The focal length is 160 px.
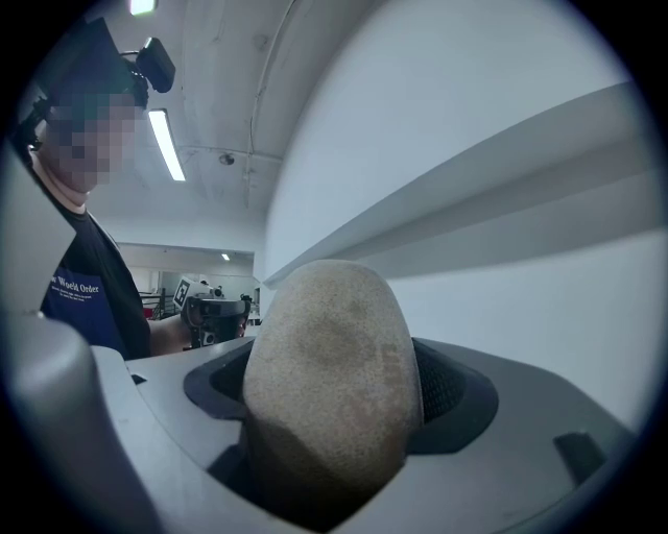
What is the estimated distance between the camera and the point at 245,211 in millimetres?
3489

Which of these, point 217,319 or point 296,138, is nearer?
point 217,319

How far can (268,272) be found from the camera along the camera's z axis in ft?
7.481

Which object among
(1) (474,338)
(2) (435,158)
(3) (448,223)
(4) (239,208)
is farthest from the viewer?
(4) (239,208)

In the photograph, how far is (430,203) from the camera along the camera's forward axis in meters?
0.354

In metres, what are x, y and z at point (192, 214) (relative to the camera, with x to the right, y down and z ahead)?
(-3.337, -1.202, 2.876)

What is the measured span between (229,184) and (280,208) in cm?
224.5

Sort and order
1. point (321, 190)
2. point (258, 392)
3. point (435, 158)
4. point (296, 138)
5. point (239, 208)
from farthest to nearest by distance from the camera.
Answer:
point (239, 208), point (296, 138), point (321, 190), point (435, 158), point (258, 392)

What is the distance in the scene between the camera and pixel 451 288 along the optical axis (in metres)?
0.353

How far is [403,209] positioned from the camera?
1.288 ft

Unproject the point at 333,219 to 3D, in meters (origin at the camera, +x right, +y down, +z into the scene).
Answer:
(-0.002, -0.169, 0.568)

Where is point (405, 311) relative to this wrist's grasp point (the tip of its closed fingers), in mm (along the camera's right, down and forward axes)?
(237, 96, 364)

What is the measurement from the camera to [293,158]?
1.352 metres

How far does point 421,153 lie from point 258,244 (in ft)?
12.562

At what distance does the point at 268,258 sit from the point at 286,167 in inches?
53.57

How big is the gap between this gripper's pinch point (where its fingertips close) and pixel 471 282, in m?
0.395

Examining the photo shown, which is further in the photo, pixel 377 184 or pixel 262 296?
pixel 262 296

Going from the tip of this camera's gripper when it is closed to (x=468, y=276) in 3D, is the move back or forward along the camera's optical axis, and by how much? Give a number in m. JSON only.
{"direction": "forward", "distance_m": 0.211}

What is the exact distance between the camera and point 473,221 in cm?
30.9

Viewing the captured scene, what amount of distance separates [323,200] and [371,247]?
0.977 feet

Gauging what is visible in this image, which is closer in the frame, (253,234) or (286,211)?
(286,211)

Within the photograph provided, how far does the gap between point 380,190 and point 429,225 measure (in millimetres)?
191

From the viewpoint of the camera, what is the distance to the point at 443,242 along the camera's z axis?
1.256 feet

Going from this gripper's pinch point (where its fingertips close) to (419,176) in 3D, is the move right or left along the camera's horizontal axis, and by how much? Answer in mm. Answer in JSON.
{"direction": "right", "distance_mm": 174}

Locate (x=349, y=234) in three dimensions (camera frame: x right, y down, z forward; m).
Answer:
(0.057, -0.117, 0.585)

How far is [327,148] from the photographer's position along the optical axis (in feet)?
2.208

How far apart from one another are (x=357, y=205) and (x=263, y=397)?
0.466m
